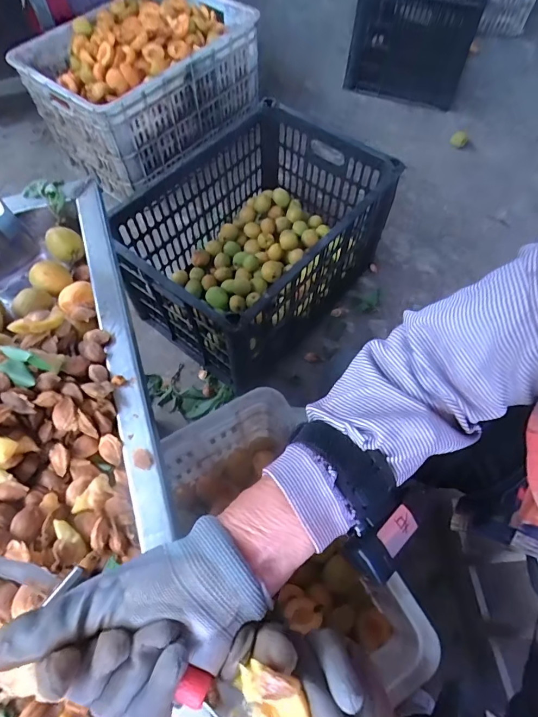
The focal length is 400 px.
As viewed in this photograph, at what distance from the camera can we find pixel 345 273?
976 millimetres

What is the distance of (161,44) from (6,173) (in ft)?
2.272

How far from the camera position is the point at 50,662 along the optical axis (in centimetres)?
19.0

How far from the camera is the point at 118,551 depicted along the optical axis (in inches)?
11.40

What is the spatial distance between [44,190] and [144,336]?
0.528 meters

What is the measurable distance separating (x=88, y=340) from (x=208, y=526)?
0.687ft

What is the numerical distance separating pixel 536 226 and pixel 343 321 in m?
0.744

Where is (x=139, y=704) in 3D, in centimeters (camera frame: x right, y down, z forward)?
(-6.4, 17.0, 19.5)

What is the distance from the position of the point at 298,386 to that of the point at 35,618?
672 millimetres

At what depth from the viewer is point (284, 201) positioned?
102.5 centimetres

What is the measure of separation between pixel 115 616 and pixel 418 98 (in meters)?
2.235

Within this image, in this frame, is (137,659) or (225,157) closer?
(137,659)

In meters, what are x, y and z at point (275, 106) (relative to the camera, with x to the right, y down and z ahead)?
(0.014, -0.561, 0.885)

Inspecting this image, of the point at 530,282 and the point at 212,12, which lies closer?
the point at 530,282

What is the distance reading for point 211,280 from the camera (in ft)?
3.101

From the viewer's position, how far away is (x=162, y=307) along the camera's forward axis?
80.0 centimetres

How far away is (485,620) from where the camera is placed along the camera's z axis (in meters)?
0.631

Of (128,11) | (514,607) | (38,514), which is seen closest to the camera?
(38,514)

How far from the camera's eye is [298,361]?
87.6 cm

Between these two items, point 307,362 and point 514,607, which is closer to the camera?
point 514,607

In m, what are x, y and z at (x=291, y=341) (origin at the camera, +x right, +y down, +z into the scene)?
(0.049, -0.038, 0.889)

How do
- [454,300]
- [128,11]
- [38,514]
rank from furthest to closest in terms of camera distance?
[128,11] > [38,514] > [454,300]

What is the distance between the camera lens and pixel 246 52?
1103 mm
